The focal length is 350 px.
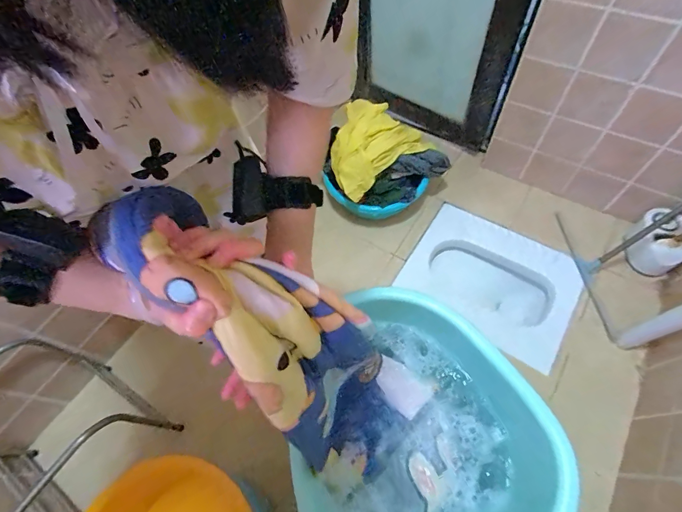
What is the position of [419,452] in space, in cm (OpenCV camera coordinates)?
(16.3, 41.0, 73.9)

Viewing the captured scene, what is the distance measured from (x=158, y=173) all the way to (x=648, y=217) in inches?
55.41

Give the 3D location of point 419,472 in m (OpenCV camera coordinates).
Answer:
(0.159, 0.441, 0.722)

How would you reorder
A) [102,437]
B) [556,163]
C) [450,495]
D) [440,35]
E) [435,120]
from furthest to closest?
1. [435,120]
2. [556,163]
3. [440,35]
4. [102,437]
5. [450,495]

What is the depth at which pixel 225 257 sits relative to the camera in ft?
0.98

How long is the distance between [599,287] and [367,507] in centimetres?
98.9

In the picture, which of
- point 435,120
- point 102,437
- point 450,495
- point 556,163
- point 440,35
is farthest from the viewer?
point 435,120

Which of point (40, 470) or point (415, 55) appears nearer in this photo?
point (40, 470)

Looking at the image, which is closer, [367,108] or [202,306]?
[202,306]

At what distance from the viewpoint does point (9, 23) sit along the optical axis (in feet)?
0.59

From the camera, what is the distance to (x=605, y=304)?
1112mm

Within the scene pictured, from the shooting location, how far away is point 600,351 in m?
1.06

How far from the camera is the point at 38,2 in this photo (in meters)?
0.18

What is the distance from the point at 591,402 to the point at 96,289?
1239 millimetres

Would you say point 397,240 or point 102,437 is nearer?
point 102,437

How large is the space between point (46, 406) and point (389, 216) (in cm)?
121.2

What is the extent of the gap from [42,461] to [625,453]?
5.143 feet

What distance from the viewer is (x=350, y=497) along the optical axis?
689 mm

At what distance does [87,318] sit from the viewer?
981 mm

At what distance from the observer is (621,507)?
0.82 meters

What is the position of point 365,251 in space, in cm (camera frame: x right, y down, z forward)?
(8.6, -1.4, 125.7)

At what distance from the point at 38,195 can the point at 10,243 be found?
0.05 meters

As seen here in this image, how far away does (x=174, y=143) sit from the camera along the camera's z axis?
312 millimetres
